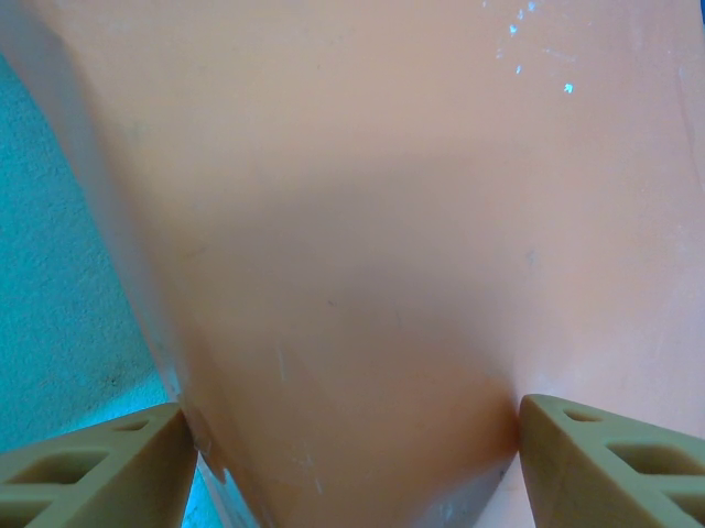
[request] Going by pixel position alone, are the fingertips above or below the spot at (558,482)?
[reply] The fingertips appear above the spot at (558,482) in the picture.
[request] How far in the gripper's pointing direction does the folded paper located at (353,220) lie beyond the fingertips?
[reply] Estimated 2.2 cm.
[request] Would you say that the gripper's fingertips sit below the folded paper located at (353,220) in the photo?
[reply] Yes.
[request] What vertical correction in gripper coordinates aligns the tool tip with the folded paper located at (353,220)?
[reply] You'd move 3.8 cm up.
